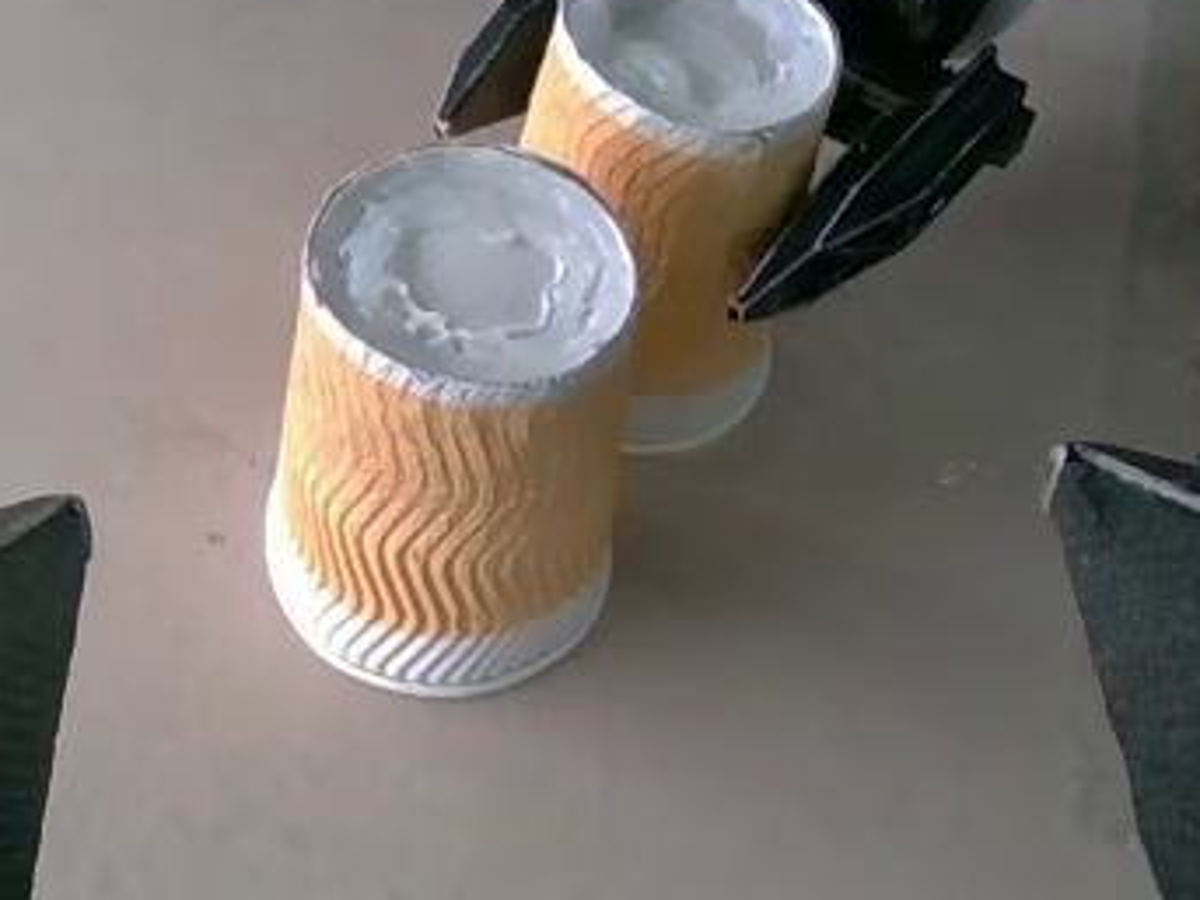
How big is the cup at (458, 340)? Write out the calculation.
Actual size ≈ 10.1 cm
Endpoints: (424, 695), (477, 148)
Apparent size = √((477 - 424)² + (695 - 148)²) = 550 px
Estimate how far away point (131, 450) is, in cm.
29.0
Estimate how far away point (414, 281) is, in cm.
21.6
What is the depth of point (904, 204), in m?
0.261
